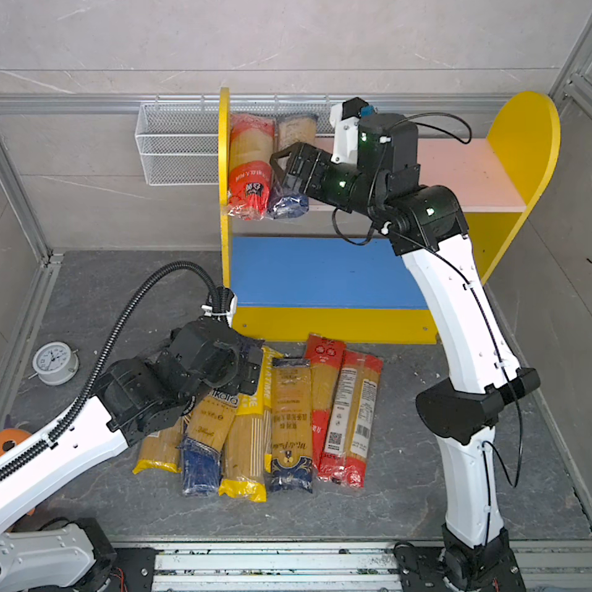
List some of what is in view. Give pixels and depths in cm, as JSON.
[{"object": "blue-end Chinese spaghetti bag", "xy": [293, 392], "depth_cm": 91.9}, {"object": "red clear spaghetti bag", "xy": [252, 138], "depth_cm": 80.2}, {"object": "yellow shelf unit frame", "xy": [538, 132], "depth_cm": 67.4}, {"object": "blue Ankara spaghetti bag", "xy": [213, 414], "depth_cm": 84.7}, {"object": "pink upper shelf board", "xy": [473, 168], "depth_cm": 79.9}, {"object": "round white gauge clock", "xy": [53, 361], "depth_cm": 96.9}]
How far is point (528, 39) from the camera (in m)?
0.858
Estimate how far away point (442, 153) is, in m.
0.836
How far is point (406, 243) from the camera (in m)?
0.525
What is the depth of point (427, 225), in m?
0.505
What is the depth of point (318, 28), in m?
0.838
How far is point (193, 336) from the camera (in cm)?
50.2
